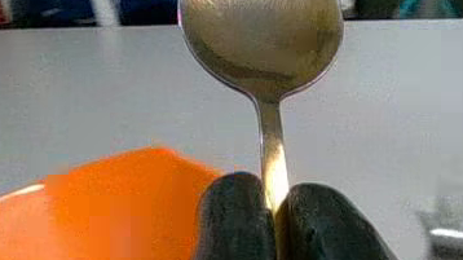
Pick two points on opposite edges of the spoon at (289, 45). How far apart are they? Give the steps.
True span ≈ 3.5 cm
Endpoints: (221, 80), (342, 20)
Span in pixels = √((342 - 221)² + (80 - 20)²) = 135 px
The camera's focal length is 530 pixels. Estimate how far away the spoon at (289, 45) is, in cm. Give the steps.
Distance = focal length × true span / span in pixels = 530 × 3.5 / 135 = 13.7 cm
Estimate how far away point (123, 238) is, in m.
0.311
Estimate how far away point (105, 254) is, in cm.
30.9
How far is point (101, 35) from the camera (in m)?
0.758
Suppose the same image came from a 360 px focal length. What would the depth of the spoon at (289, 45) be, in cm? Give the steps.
Distance = focal length × true span / span in pixels = 360 × 3.5 / 135 = 9.3 cm
